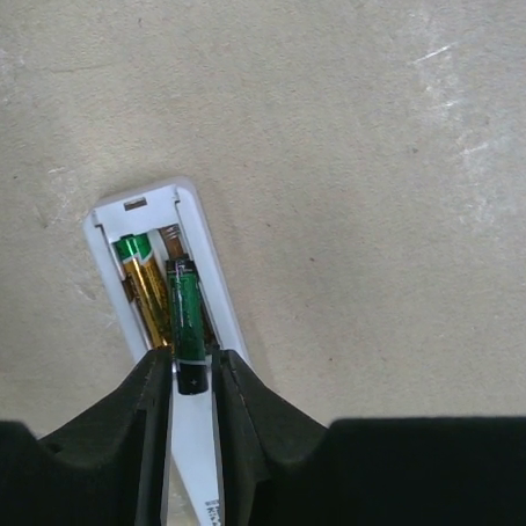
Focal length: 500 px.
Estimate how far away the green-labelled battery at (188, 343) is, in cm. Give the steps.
Actual span: about 4.3 cm
Endpoints: (182, 257), (193, 394)
Span in pixels = sqrt((193 - 182)^2 + (394 - 257)^2) = 137 px
Distance from the camera = focal length * actual span / span in pixels = 500 * 4.3 / 137 = 15.7 cm
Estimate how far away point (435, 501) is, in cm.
3.0
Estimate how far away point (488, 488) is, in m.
0.030
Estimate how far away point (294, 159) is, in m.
0.163
